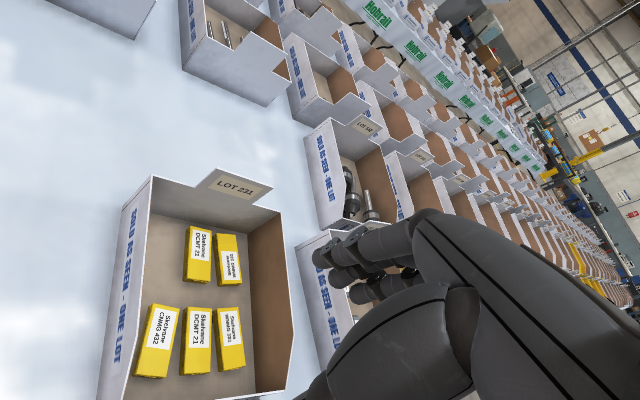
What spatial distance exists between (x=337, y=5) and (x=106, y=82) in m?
4.381

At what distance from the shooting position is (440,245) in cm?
9.5

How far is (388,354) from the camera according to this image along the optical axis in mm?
75

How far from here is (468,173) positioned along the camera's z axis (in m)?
2.015

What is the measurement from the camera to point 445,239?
9.5 cm

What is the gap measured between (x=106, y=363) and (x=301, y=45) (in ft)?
3.256

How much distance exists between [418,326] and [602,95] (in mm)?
19003

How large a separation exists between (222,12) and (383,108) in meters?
0.838

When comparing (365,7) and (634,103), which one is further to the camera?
(634,103)

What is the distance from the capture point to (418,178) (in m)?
1.460

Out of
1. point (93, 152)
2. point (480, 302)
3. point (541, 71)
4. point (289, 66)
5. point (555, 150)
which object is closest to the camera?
point (480, 302)

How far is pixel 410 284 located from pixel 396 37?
132.88 inches

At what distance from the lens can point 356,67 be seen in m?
1.472

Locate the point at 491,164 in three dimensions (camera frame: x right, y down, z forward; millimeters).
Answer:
(1251, -259, 2578)

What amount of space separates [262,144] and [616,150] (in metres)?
17.582

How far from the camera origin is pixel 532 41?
55.246 ft

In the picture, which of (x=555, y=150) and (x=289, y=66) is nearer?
(x=289, y=66)

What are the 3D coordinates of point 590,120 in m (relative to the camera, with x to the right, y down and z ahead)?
(11.203, -3.293, 14.639)

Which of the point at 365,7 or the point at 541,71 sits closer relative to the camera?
the point at 365,7

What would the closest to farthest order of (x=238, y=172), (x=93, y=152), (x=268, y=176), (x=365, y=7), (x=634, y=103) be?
(x=93, y=152) < (x=238, y=172) < (x=268, y=176) < (x=365, y=7) < (x=634, y=103)

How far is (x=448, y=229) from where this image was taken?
99 millimetres

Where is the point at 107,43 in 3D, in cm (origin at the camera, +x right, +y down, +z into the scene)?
(-43.2, -31.8, 71.8)

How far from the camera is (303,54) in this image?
1109 mm
